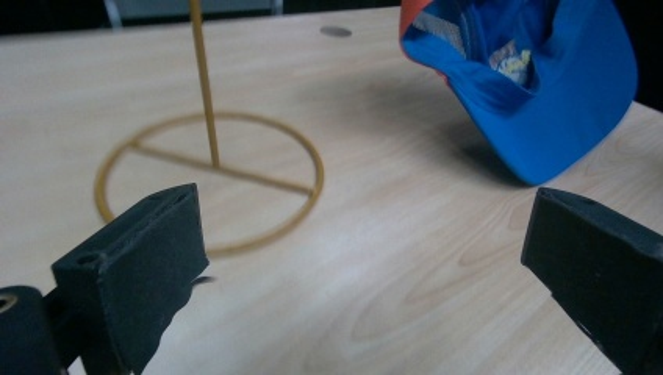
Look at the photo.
Prompt: Between the spot at pixel (493, 89) and the spot at pixel (347, 311), which is nearer the lens?
Response: The spot at pixel (347, 311).

Prompt: distance camera the spot at pixel (349, 21)
Response: Around 0.568 m.

Prompt: What's the distance to the spot at pixel (646, 271) from the camera position?
Response: Around 0.061 m.

Prompt: What is the true 3D distance from the spot at pixel (347, 311) to the spot at pixel (349, 21)?
Response: Around 0.518 m.

Prompt: How distant is the spot at pixel (493, 89) from the spot at pixel (469, 221)?
Response: Around 0.115 m.

Prompt: How far away from the viewer does the spot at pixel (349, 308) sit?
Response: Around 0.187 m.

